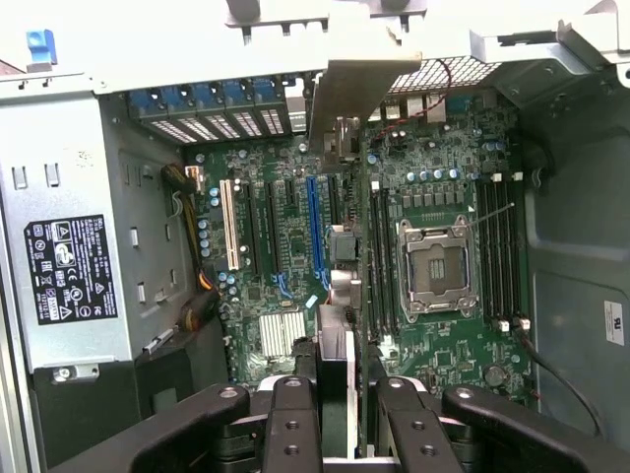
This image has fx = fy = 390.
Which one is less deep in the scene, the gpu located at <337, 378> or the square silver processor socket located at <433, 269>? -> the gpu
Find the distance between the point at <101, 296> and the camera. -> 9.4 inches
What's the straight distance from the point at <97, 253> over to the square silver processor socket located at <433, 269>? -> 11.4 inches
